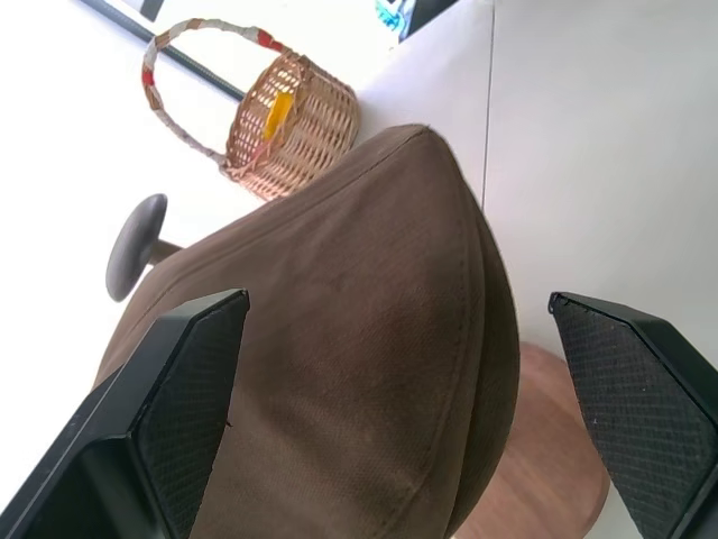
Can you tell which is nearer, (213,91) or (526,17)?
(526,17)

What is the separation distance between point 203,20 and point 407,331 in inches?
22.11

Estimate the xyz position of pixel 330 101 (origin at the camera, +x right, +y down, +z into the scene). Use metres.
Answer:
(-0.036, -0.224, 0.577)

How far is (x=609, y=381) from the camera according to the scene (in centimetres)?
8.2

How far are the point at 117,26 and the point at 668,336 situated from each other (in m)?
0.988

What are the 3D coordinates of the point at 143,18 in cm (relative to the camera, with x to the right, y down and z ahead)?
(-41.2, -49.0, 83.7)

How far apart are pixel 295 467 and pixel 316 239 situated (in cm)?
6.6

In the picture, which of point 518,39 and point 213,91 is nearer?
point 518,39

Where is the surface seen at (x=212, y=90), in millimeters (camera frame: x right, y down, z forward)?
(-284, -358, 861)

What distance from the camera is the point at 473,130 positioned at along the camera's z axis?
16.91 inches

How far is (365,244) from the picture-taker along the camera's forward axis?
12.4 centimetres

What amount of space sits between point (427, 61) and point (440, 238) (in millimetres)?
490

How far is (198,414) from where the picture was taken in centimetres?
7.5

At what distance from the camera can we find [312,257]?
13.4 cm

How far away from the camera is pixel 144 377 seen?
0.065 meters

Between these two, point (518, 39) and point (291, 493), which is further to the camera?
point (518, 39)

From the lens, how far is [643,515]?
0.072m

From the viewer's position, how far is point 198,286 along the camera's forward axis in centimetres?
16.5

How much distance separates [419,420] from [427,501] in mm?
17

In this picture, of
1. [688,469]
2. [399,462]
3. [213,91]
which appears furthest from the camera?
[213,91]

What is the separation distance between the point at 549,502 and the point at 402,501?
19.1cm

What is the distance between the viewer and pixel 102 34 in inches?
30.84

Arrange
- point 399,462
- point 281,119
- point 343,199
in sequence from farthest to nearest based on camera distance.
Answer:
point 281,119 → point 343,199 → point 399,462
